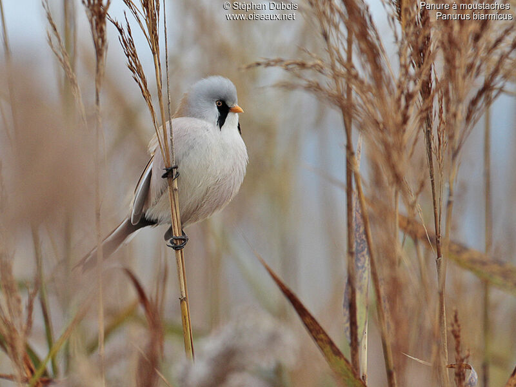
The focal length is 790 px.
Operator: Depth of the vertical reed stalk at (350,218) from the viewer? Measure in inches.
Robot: 14.3
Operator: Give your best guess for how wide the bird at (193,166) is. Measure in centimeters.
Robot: 5.2
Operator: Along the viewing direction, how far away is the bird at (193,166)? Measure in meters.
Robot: 0.392
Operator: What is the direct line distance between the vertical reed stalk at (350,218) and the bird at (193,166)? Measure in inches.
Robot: 3.3
